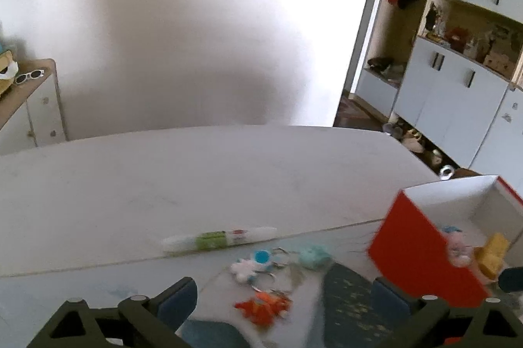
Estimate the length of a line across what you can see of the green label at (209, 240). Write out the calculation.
Actual size ≈ 3.6 cm
Edge pixels: (195, 242), (226, 239)
Size in the image = √((226 − 195)² + (242 − 239)²) = 31 px
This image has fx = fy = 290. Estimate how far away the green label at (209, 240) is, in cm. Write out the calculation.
Depth = focal length × actual size / size in the image = 290 × 3.6 / 31 = 33.7 cm
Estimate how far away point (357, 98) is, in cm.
292.1
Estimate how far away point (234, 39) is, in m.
0.968
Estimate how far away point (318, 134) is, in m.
0.589
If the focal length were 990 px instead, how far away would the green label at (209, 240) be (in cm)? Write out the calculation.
Depth = focal length × actual size / size in the image = 990 × 3.6 / 31 = 115.0 cm
